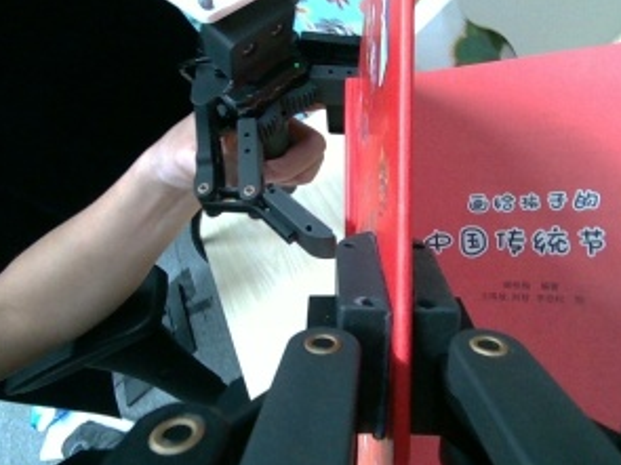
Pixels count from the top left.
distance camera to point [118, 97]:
1.145 m.
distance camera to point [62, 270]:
0.415 m.
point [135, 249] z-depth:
0.410 m.
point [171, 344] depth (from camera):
0.555 m.
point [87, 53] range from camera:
1.063 m.
